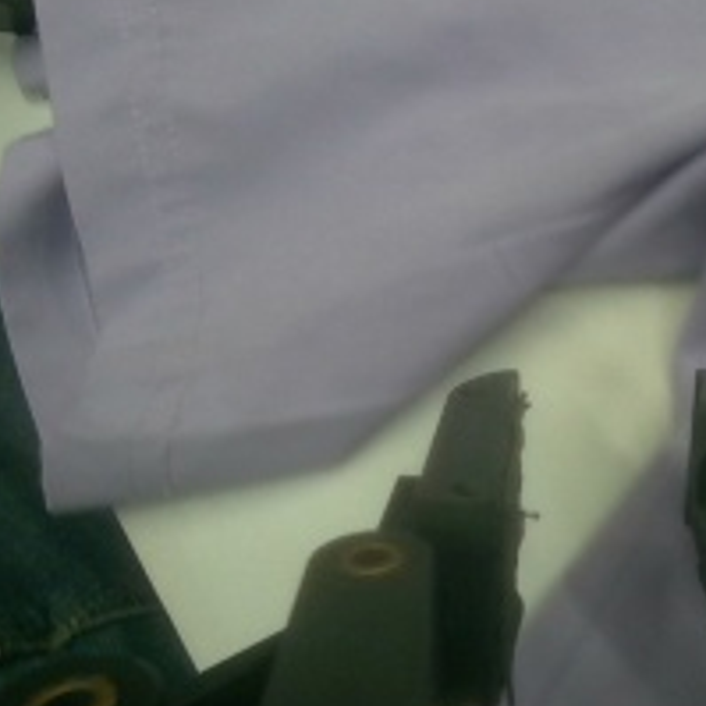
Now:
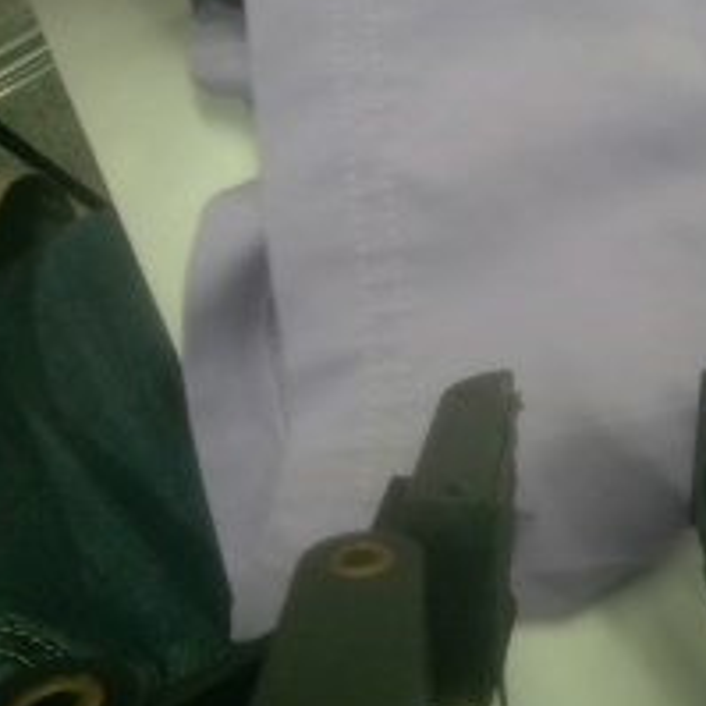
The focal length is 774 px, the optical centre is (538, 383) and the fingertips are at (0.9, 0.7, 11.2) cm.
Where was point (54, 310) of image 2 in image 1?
out of view
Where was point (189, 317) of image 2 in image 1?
out of view
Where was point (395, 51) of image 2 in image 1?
[172, 5]
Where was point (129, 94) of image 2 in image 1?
out of view
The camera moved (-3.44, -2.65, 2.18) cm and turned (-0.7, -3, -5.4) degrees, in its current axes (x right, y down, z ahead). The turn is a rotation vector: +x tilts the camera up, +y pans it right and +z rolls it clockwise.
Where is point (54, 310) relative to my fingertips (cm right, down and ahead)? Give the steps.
Same point in image 1: out of view, so can't triangulate
Depth ≈ 24.6 cm
Right of the camera = (x − centre x) × depth ÷ focal length = (54 − 538) × 24.6 ÷ 774 = -15.4 cm
Down from the camera = (y − centre y) × depth ÷ focal length = (310 − 383) × 24.6 ÷ 774 = -2.3 cm
From the fingertips = (right, down, depth) − fingertips = (-15.4, -2.3, 24.6) − (0.9, 0.7, 11.2) = (-16.3, -3.0, 13.4) cm
Between the fingers? no
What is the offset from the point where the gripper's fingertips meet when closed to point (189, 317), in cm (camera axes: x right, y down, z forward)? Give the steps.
Same point in image 1: out of view, so can't triangulate
Depth ≈ 13.3 cm
Right of the camera = (x − centre x) × depth ÷ focal length = (189 − 538) × 13.3 ÷ 774 = -6.0 cm
Down from the camera = (y − centre y) × depth ÷ focal length = (317 − 383) × 13.3 ÷ 774 = -1.1 cm
From the fingertips = (right, down, depth) − fingertips = (-6.0, -1.1, 13.3) − (0.9, 0.7, 11.2) = (-6.9, -1.8, 2.1) cm
Between the fingers? no
